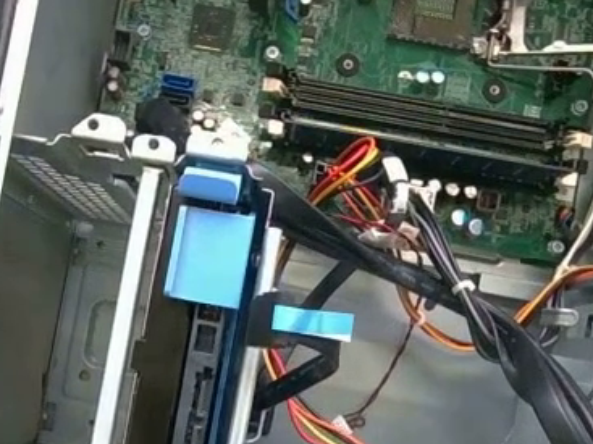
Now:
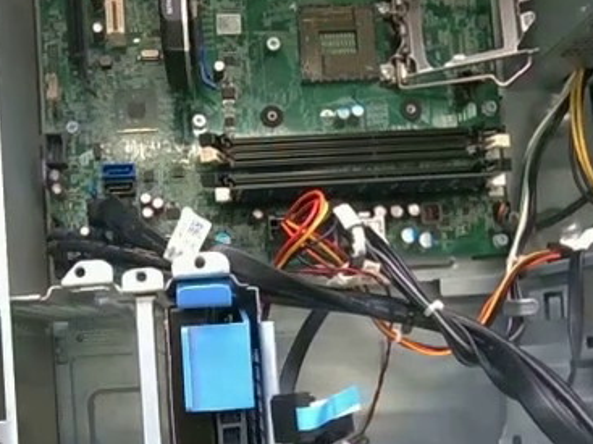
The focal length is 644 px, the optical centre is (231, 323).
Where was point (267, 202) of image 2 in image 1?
[320, 148]
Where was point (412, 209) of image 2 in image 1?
[469, 191]
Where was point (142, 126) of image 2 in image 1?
[214, 46]
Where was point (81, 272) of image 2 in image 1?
[94, 124]
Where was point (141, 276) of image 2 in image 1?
[153, 144]
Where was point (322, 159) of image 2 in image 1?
[388, 118]
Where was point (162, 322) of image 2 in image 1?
[164, 198]
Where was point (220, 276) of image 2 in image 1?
[235, 165]
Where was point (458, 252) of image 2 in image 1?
[507, 249]
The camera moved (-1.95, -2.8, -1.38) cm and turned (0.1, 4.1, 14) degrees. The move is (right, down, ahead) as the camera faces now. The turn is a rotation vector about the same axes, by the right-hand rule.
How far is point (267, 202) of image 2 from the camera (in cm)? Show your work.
In image 1: (320, 148)
Lens distortion: small
Without the rotation = (320, 148) rotated by (-0.1, -4.1, -14) degrees = (229, 139)
Parallax in y = 139 - 202 = -63 px
Pixels from centre = 139 - 323 = -184 px
Depth = (focal length * move down - pixels from centre * move ahead) / parallax = (644 * (-2.8) - (-184) * (-1.38)) / (-63) = (-1803.2 - 253.92) / (-63) = -2057.12 / (-63) = 32.7 cm
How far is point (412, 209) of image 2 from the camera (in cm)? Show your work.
In image 1: (469, 191)
Lens distortion: small
Without the rotation = (469, 191) rotated by (-0.1, -4.1, -14) degrees = (381, 148)
Parallax in y = 148 - 209 = -61 px
Pixels from centre = 148 - 323 = -175 px
Depth = (focal length * move down - pixels from centre * move ahead) / parallax = (644 * (-2.8) - (-175) * (-1.38)) / (-61) = (-1803.2 - 241.5) / (-61) = -2044.7 / (-61) = 33.5 cm
